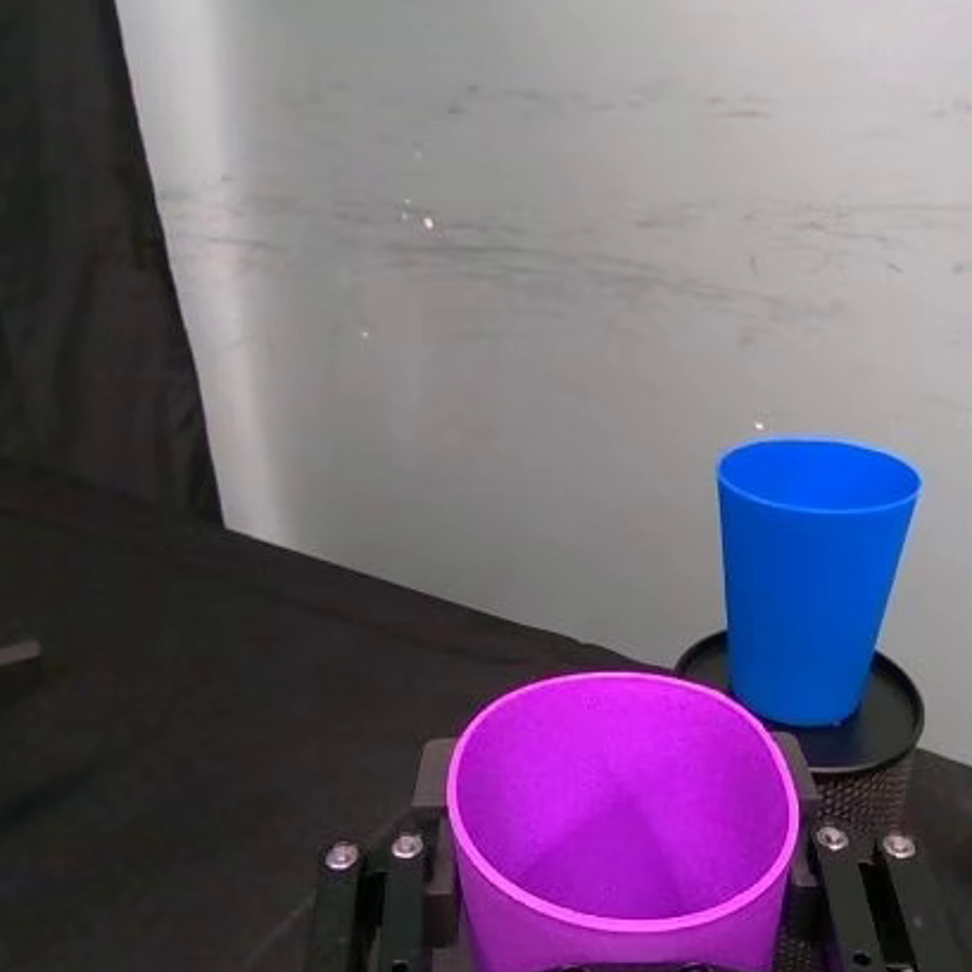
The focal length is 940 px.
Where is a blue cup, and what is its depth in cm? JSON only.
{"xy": [811, 602], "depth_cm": 28.5}
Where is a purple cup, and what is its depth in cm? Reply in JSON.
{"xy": [621, 799], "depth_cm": 16.4}
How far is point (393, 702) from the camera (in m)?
0.479
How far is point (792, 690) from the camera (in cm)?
30.3
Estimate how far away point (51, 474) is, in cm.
76.7
